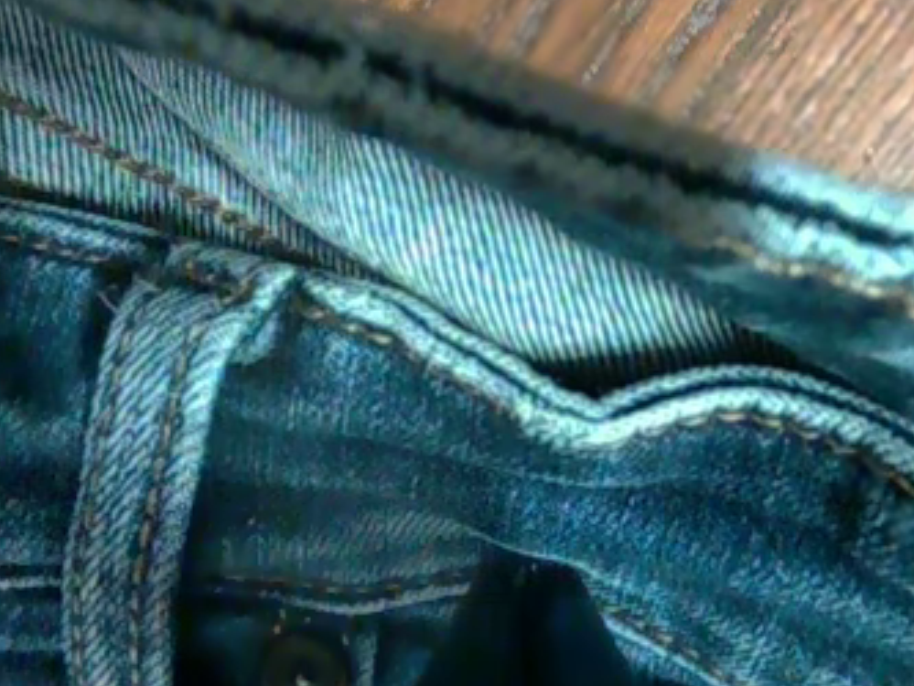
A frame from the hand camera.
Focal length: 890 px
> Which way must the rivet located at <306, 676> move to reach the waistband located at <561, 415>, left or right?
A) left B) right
B
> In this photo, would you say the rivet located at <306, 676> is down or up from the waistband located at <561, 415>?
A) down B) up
A
